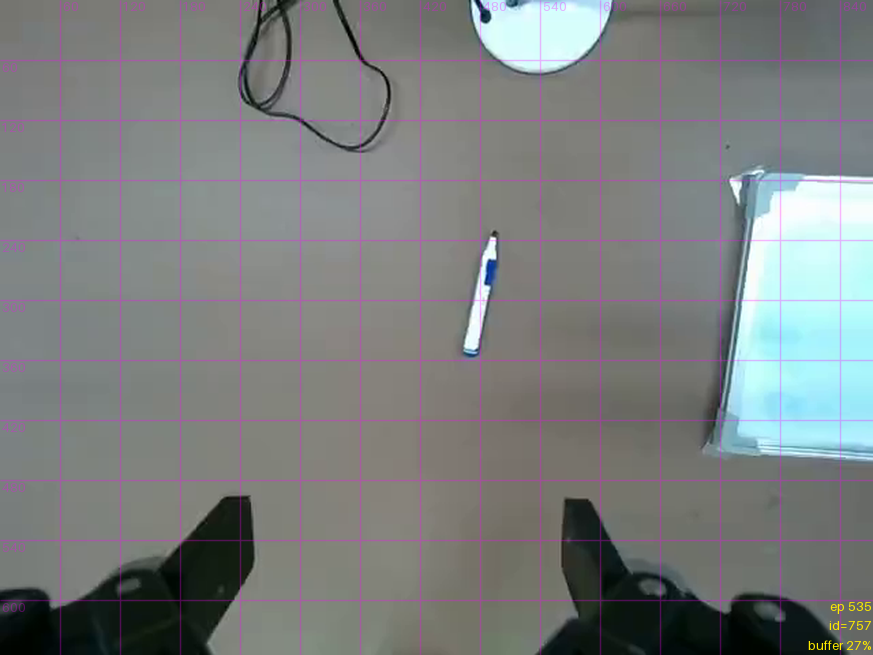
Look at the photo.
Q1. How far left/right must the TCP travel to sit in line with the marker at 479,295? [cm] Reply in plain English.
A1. Estimate: 4.5 centimetres to the right.

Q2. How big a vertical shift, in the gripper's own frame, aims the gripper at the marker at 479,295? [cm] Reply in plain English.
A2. Just 4.0 centimetres up.

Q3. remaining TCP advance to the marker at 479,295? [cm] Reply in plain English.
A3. 42.4 centimetres.

